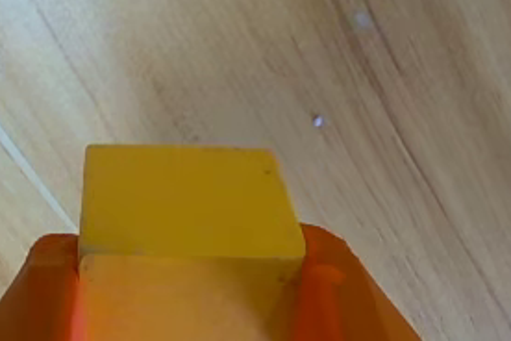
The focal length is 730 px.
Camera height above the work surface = 189 millimetres
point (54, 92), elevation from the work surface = 0 millimetres
